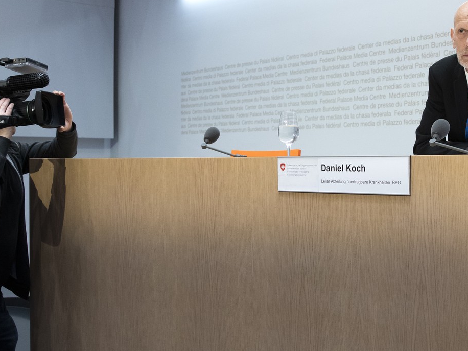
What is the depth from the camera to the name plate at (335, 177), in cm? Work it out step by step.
Opposite edges: (277, 175), (410, 175)
Real span across the line of sight ≈ 37.6 cm
Apparent span = 410 − 277 = 133 px
Focal length ≈ 660 px
Depth = focal length × real span ÷ apparent span = 660 × 37.6 ÷ 133 = 186.6 cm
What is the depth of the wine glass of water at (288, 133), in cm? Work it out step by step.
Opposite edges: (288, 111), (288, 156)
Real span across the line of sight ≈ 16.0 cm
Apparent span = 156 − 111 = 45 px
Depth = focal length × real span ÷ apparent span = 660 × 16.0 ÷ 45 = 234.7 cm
